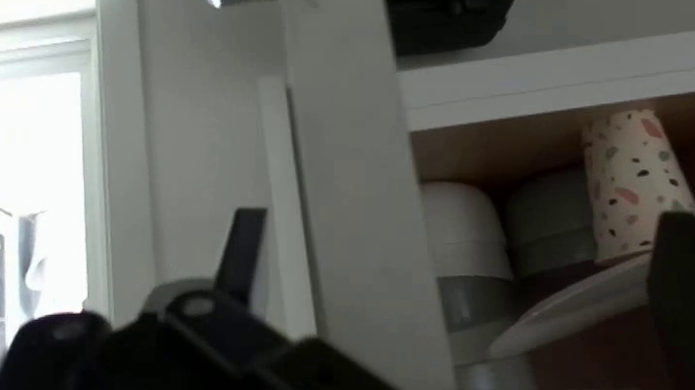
From the viewpoint of this photo, the surface at (x=514, y=150) is 62.9 cm away.
The distance separating the surface at (x=44, y=47) and the surface at (x=131, y=66) is roughly 16.4 cm.
distance from the surface at (x=638, y=83) to the surface at (x=20, y=42) is roughly 81.5 cm
From the look of it, the surface at (x=44, y=47) is 98.3 cm from the camera.
The surface at (x=602, y=336) is at a depth of 81.9 cm.
